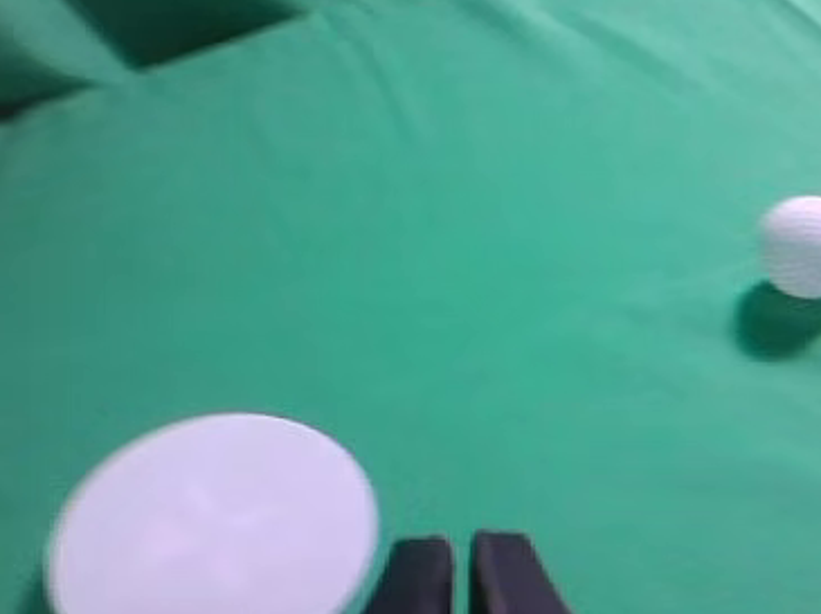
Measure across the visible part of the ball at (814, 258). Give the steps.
True size: about 3.9 cm
Edge pixels: (814, 196), (814, 298)
Apparent size = 298 - 196 = 102 px
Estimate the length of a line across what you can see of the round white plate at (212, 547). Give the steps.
True size: about 12.0 cm
Edge pixels: (50, 547), (374, 547)
Apparent size = 374 - 50 = 324 px
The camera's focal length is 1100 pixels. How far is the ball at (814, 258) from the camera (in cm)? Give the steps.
Distance = focal length * true size / apparent size = 1100 * 3.9 / 102 = 42.1 cm
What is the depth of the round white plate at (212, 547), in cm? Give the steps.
Distance = focal length * true size / apparent size = 1100 * 12.0 / 324 = 40.7 cm
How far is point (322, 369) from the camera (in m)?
0.475
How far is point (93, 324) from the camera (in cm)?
53.2
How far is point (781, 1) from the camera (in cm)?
61.0
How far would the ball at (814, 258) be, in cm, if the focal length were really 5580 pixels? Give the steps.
Distance = focal length * true size / apparent size = 5580 * 3.9 / 102 = 213.4 cm
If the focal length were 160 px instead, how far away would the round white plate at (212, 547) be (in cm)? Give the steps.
Distance = focal length * true size / apparent size = 160 * 12.0 / 324 = 5.9 cm
